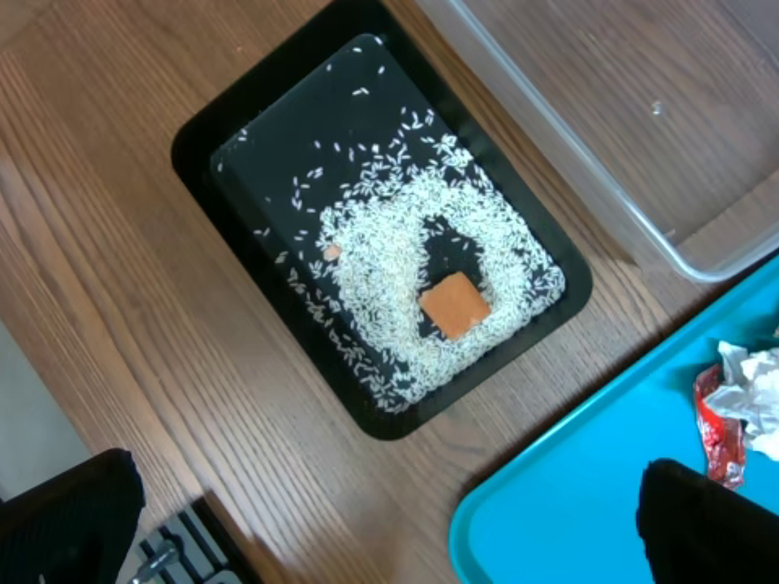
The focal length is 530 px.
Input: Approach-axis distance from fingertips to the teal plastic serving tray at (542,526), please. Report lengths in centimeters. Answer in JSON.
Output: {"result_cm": 19.7}
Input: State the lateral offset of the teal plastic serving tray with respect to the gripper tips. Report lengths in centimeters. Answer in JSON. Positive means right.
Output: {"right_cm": 11.0}
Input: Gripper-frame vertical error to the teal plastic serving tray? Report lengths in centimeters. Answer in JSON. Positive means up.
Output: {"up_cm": -24.7}
